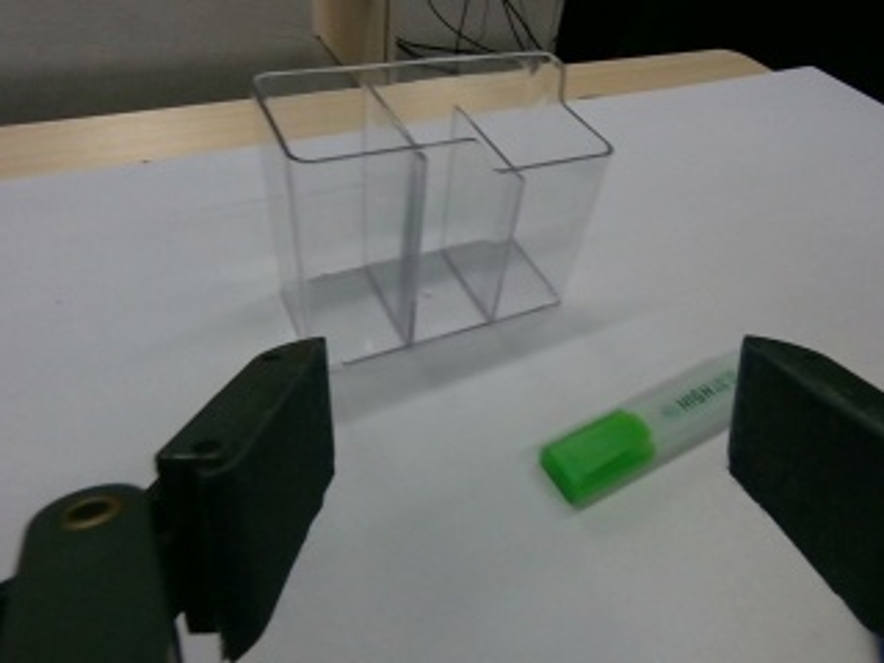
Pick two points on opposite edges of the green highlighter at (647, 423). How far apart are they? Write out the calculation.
Physical size ≈ 2.7 cm
Edges: (634, 399), (667, 460)
Size in pixels = √((667 − 634)² + (460 − 399)²) = 69 px
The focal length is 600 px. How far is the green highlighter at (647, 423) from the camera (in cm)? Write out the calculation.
Distance from the camera = focal length × physical size ÷ size in pixels = 600 × 2.7 ÷ 69 = 23.5 cm
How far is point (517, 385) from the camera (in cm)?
26.1
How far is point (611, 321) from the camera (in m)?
0.30
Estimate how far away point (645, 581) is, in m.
0.21
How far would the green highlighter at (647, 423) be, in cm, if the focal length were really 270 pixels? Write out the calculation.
Distance from the camera = focal length × physical size ÷ size in pixels = 270 × 2.7 ÷ 69 = 10.6 cm
